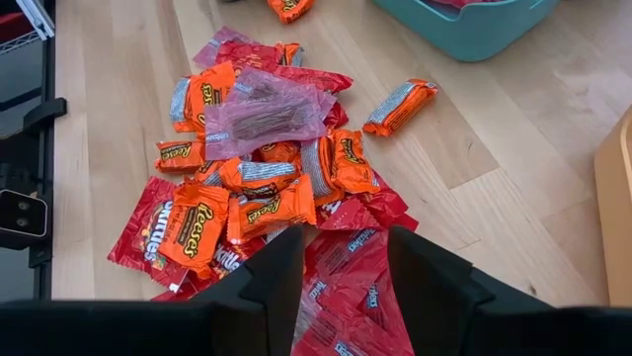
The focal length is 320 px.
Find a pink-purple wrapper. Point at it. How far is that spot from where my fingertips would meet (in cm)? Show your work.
Where the fingertips would meet: pixel (349, 235), depth ≈ 10.9 cm
Pink-purple wrapper: pixel (264, 115), depth ≈ 30.1 cm
Forward = object depth − fingertip depth = 30.1 − 10.9 = 19.2 cm
Right of the fingertips ≈ -6.1 cm
Down from the fingertips ≈ -8.0 cm
Total distance = √(forward² + right² + down²) = √(19.2² + (-6.1)² + (-8.0)²) = 21.7 cm
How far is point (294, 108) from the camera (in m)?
0.300
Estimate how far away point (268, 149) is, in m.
0.294
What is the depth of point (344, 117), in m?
0.309
